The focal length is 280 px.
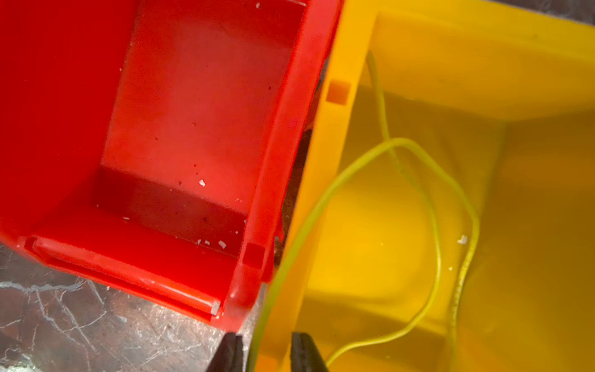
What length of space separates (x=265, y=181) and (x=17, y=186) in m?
0.114

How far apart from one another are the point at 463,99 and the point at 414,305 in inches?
4.35

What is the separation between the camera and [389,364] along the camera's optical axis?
0.180 metres

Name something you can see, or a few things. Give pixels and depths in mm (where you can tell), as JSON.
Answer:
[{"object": "yellow cable", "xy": [398, 140]}, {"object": "red bin", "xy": [44, 57], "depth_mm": 107}, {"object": "yellow bin", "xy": [439, 35], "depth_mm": 96}]

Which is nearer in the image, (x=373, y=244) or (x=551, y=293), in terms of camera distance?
(x=551, y=293)

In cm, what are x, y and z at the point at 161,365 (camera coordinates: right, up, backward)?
(-8.9, -10.9, -17.8)

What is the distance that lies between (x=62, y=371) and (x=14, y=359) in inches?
1.35

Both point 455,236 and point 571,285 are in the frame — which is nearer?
point 571,285

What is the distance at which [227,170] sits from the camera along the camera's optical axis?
6.57 inches

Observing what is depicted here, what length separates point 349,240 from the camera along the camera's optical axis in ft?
0.572

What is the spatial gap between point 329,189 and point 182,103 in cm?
11.5

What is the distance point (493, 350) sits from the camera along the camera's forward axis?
0.144 meters

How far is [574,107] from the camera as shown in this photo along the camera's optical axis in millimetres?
130

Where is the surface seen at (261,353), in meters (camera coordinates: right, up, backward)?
(-0.013, -0.052, -0.096)

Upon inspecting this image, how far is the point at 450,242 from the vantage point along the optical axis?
0.580 ft

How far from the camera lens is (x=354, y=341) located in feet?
0.586

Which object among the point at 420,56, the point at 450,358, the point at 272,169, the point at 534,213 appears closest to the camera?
the point at 272,169

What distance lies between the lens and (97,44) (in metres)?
0.133
